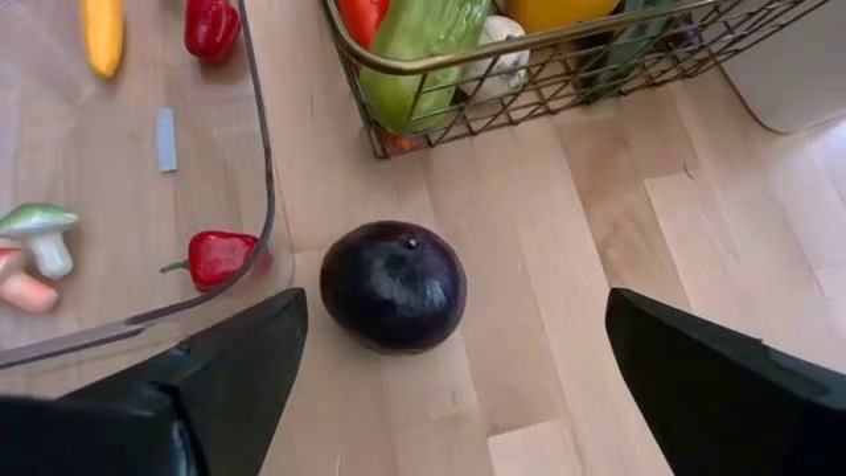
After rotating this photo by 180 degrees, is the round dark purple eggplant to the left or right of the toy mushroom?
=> left
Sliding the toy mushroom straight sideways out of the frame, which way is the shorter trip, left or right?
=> left
